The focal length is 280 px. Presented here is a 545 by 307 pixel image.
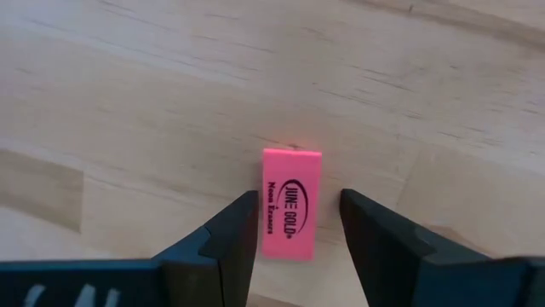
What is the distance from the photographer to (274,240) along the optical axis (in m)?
0.100

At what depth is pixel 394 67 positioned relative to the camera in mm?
88

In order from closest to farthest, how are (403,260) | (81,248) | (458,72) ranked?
(403,260), (458,72), (81,248)

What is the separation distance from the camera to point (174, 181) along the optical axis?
10.5cm

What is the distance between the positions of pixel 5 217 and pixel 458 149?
0.182 metres

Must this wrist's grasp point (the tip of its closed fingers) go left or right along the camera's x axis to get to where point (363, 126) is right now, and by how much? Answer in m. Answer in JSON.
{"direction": "right", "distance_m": 0.018}

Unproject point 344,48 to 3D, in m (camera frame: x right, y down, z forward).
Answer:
(0.021, -0.033, 0.087)

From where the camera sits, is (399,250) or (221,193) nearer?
(399,250)

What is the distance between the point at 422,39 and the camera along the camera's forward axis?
0.278 feet

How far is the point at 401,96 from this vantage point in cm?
9.0

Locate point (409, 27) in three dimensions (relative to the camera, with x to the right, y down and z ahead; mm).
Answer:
(40, -39, 84)

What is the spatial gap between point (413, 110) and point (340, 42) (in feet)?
0.109

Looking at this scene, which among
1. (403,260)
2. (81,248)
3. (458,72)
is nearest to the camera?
(403,260)

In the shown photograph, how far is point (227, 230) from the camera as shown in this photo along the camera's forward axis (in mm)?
71

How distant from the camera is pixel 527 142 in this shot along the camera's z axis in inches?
3.63

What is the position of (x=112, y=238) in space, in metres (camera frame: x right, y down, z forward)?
(-0.070, 0.036, 0.116)

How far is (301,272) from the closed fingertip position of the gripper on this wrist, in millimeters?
31

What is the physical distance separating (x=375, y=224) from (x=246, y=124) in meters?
0.053

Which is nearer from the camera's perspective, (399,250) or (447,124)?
(399,250)

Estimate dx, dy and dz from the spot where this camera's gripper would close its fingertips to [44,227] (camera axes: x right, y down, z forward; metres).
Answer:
(-0.110, 0.013, 0.008)

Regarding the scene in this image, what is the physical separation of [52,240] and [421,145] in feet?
0.508

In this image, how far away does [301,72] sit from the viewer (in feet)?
0.296

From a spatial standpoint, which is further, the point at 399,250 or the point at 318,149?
the point at 318,149

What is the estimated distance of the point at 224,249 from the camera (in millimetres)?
62

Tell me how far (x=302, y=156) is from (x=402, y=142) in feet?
0.115

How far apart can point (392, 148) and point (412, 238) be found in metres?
0.037

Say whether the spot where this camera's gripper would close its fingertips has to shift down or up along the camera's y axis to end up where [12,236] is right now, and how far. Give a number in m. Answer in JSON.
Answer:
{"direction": "down", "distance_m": 0.017}
